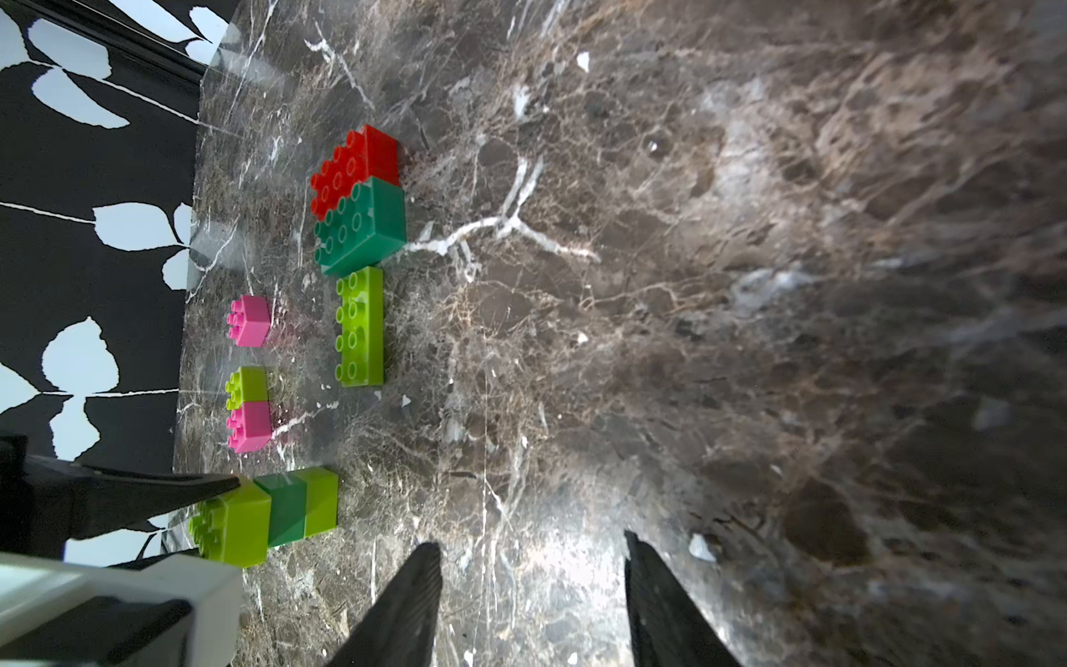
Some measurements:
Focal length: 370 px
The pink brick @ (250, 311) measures 40 millimeters across.
